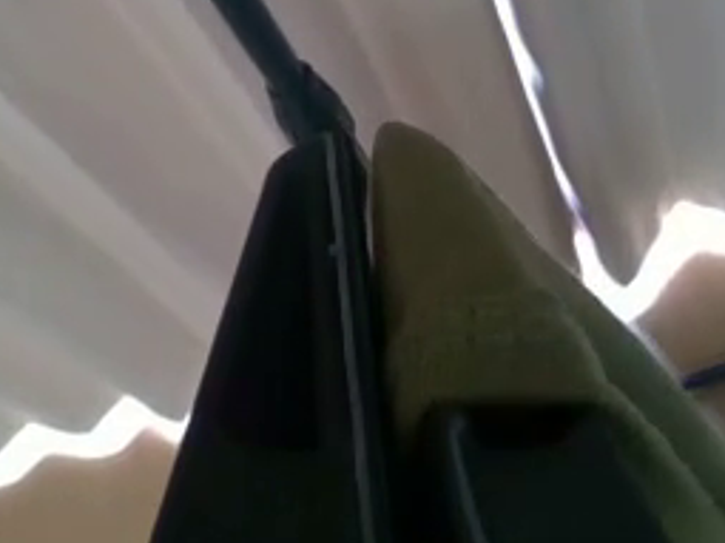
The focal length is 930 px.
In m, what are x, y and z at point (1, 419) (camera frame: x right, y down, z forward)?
(-0.518, 0.212, 1.319)

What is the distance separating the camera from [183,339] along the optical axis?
1.235 m

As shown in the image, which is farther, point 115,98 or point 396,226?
point 115,98

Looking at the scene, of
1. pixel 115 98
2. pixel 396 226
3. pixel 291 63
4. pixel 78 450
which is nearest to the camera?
pixel 396 226

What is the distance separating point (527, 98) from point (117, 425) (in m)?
0.836

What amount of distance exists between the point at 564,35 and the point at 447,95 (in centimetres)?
12.4

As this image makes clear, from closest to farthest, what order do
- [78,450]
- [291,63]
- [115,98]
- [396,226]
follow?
[396,226]
[291,63]
[115,98]
[78,450]

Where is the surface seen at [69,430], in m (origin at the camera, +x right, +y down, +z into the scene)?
(-0.448, 0.242, 1.415)

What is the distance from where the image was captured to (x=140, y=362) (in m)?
1.270

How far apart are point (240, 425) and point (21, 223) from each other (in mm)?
946

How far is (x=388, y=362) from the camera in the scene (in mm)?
96

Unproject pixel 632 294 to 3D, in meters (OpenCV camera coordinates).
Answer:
(0.340, 0.027, 1.220)

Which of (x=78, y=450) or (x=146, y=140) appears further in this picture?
(x=78, y=450)

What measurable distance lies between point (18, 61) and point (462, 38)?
37.6 centimetres

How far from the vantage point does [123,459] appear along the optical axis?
4.562ft

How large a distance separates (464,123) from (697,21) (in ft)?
0.761

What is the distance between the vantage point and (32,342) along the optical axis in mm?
1153

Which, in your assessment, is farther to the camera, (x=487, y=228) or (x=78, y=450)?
(x=78, y=450)

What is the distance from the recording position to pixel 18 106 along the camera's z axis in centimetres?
75.1

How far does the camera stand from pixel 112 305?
3.761ft

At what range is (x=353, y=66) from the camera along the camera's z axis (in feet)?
2.817

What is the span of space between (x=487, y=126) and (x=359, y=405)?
870 mm

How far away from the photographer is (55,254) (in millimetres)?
1025
